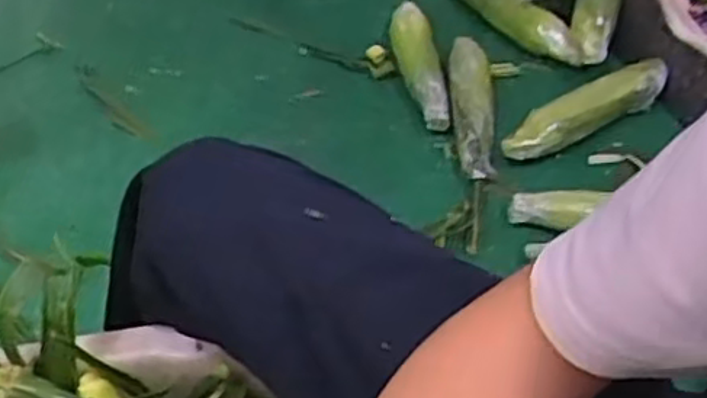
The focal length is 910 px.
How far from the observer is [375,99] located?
1.326 m

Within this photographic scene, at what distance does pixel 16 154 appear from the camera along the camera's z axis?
138.1 centimetres

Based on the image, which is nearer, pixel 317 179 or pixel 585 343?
pixel 585 343

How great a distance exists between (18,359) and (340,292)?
24.3cm

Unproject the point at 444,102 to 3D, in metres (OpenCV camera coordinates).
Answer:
(0.125, -0.133, 1.253)

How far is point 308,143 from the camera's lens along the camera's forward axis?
1258 mm

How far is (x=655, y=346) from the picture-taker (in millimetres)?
352

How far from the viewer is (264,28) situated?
4.817 feet

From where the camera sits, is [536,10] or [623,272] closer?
[623,272]

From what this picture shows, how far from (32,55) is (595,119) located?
2.908 ft

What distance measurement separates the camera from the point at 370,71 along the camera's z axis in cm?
136.4

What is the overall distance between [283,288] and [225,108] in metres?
0.862

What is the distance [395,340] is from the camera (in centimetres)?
50.2

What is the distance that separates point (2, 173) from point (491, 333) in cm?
112.2

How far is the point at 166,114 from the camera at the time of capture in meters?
1.328

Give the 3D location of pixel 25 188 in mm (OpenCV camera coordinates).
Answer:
(-465, -15, 1278)

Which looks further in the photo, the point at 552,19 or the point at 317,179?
the point at 552,19

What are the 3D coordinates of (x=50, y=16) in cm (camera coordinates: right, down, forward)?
(-50.2, -30.1, 149.1)

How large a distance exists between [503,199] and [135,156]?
1.623 ft

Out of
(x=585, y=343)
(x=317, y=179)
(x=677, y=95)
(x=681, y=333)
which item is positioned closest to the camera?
(x=681, y=333)

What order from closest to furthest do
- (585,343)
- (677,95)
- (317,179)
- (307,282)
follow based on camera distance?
(585,343)
(307,282)
(317,179)
(677,95)

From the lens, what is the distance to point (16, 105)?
4.677 feet

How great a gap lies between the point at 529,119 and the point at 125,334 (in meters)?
0.692
